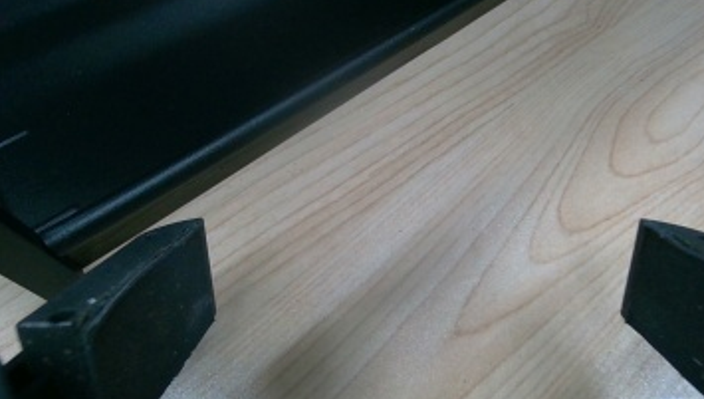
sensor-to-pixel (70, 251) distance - 226 mm
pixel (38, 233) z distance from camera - 228 mm
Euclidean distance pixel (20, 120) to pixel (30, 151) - 35 mm
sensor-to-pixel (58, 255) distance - 223 mm
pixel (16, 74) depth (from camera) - 321 mm
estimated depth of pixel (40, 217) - 237 mm
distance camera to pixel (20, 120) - 288 mm
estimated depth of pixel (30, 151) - 270 mm
